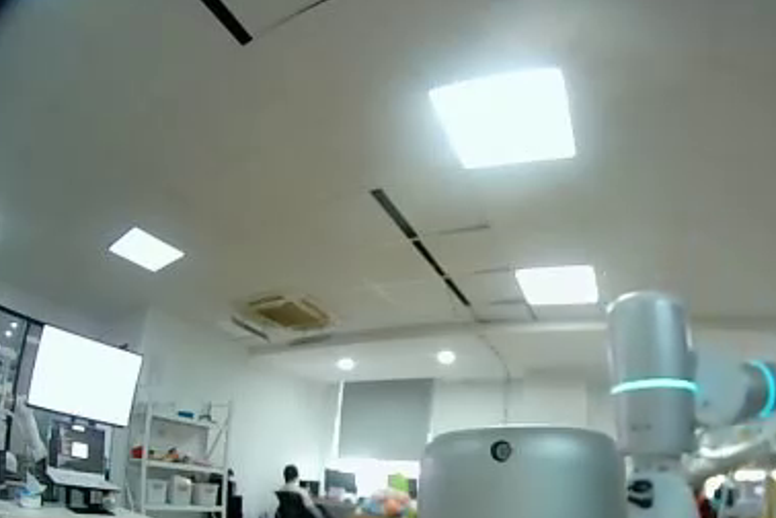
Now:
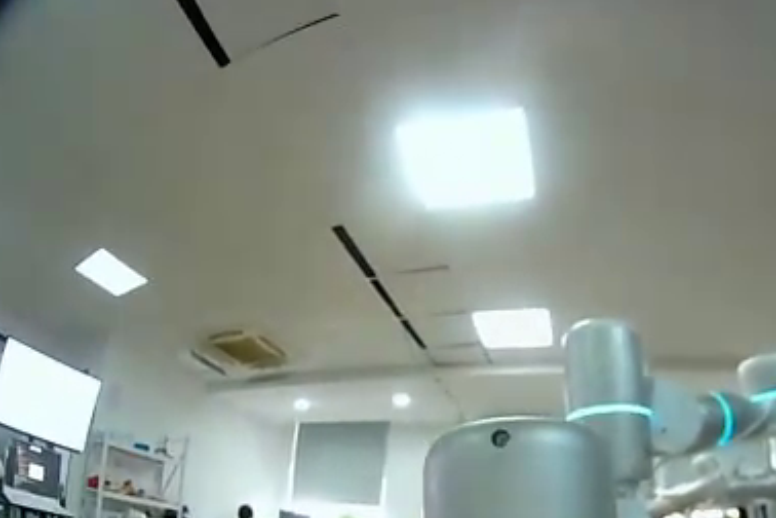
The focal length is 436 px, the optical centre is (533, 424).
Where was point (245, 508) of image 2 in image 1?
[290, 468]
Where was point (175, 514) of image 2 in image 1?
[220, 478]
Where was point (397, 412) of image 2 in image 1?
[442, 369]
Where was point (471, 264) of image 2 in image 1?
[513, 222]
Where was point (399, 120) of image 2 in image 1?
[432, 84]
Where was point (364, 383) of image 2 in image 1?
[408, 341]
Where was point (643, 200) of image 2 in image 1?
[686, 158]
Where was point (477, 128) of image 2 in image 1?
[513, 89]
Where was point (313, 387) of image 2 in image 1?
[356, 347]
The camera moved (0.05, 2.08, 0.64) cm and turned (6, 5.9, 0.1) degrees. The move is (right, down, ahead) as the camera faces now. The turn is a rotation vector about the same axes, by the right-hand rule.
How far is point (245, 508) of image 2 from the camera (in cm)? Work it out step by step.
Same point in image 1: (290, 468)
Lens distortion: too large to triangulate
Depth ≈ 441.8 cm
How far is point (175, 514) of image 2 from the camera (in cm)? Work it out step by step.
Same point in image 1: (220, 478)
Lens distortion: too large to triangulate
Depth ≈ 340.8 cm
